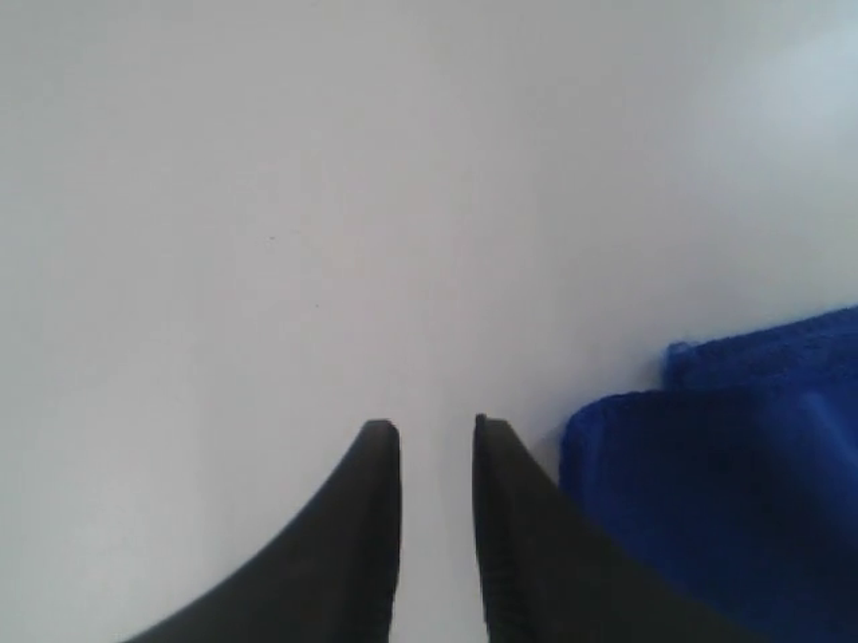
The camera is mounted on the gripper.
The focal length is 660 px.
In the direction the gripper is pointing, how far off is the wrinkled blue towel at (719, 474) in cm? Just the number. Answer: 4.4
Please say if the wrinkled blue towel is on the left or right of the tool. Answer: right
Give the up/down error between the gripper's forward axis and the wrinkled blue towel, measured in the wrist camera view. (Unit: cm) Answer: down: 3.3
